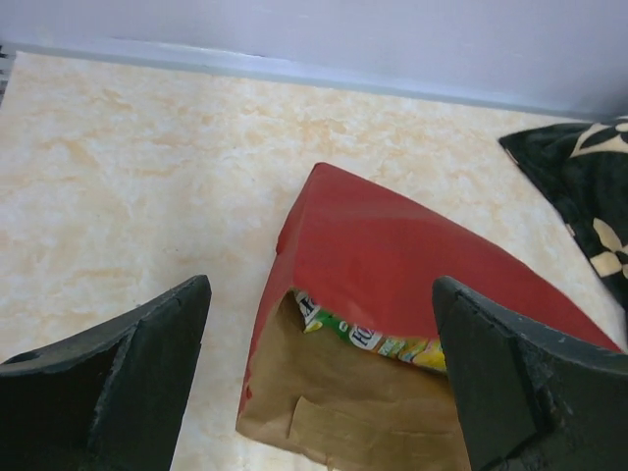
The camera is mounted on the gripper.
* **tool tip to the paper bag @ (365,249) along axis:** 106 millimetres.
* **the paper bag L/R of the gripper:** Right.
